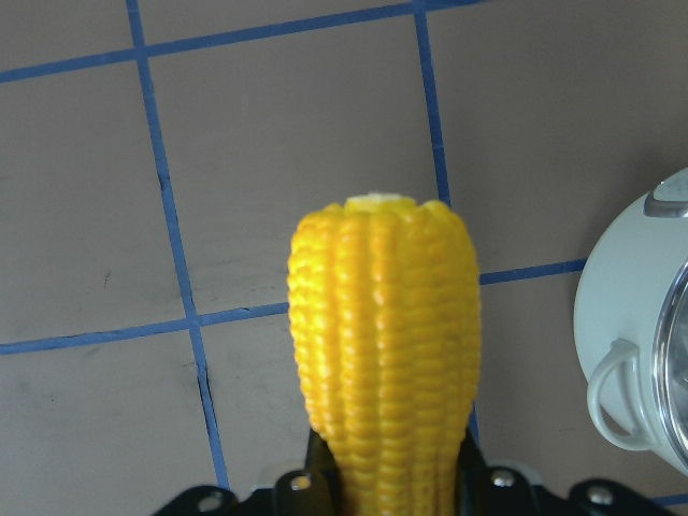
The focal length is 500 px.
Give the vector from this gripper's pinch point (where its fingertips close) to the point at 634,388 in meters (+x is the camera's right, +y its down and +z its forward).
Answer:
(0.173, 0.027, 0.160)

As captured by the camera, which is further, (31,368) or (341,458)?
(31,368)

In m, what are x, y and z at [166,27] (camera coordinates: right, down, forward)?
(-0.155, -0.195, 0.422)

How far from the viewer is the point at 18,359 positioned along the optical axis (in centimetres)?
45.9

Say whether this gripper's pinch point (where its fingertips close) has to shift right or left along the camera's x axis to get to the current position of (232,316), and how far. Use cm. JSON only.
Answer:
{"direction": "left", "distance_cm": 11.7}

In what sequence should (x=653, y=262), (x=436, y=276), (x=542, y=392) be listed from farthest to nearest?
(x=542, y=392), (x=653, y=262), (x=436, y=276)

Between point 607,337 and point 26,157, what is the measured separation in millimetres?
496

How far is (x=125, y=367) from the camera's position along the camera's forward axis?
0.46 m

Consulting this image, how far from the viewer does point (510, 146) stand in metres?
0.43

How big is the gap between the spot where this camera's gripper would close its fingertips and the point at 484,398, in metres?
0.32

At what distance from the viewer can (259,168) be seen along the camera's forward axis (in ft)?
1.43

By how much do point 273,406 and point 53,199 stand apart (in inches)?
10.69

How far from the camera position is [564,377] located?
0.45 metres

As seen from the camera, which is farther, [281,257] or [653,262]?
[281,257]

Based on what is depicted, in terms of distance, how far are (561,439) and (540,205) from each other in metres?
0.22

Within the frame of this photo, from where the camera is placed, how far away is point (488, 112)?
426 mm

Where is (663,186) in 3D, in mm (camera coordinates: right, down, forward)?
(229, -51, 360)

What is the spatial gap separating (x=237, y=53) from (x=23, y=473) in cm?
44.2

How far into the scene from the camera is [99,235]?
444 millimetres

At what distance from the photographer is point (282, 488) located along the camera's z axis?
0.11m

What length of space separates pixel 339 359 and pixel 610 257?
1.066 feet

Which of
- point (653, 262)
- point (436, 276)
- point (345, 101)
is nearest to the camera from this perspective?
point (436, 276)

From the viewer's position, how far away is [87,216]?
1.451 feet

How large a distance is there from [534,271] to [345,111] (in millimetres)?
218

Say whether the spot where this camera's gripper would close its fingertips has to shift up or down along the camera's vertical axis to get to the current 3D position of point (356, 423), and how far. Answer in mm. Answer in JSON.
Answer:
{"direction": "up", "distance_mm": 18}

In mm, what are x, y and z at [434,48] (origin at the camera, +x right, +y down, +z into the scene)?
(73, -176, 421)
